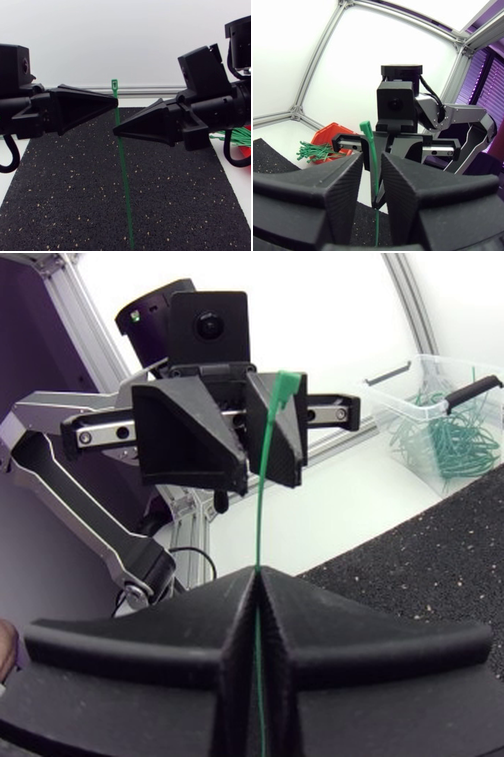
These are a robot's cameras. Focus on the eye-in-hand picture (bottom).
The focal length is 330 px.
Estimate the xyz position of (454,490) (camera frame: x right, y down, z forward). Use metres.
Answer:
(0.331, -0.019, 0.473)

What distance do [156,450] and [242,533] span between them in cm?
55.2

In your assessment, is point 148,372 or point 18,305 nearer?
point 148,372

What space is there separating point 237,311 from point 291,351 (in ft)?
1.981

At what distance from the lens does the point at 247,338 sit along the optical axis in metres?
0.171

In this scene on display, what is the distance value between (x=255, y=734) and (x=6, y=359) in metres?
2.340

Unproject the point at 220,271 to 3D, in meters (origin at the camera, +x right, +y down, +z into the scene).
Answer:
(-0.074, -0.514, 0.602)

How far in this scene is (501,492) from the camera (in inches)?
16.02

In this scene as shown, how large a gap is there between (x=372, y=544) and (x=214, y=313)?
407 millimetres

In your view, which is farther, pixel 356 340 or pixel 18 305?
pixel 18 305

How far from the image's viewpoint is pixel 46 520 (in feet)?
5.211

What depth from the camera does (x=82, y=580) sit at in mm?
1675

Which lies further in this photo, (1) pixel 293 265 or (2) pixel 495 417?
(1) pixel 293 265

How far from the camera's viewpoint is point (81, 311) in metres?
0.573

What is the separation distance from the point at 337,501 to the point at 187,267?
0.606 m

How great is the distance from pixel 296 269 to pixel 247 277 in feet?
0.383

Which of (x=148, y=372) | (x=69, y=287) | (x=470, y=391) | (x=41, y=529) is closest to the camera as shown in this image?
(x=148, y=372)

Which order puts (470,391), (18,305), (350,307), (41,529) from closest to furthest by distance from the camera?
(470,391), (350,307), (41,529), (18,305)

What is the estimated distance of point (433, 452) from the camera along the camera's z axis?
0.442 m

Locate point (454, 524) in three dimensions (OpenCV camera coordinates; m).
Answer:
(0.292, 0.032, 0.417)

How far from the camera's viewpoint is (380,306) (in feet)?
2.180

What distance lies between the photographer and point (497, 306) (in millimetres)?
415

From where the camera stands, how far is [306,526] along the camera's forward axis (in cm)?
61.1
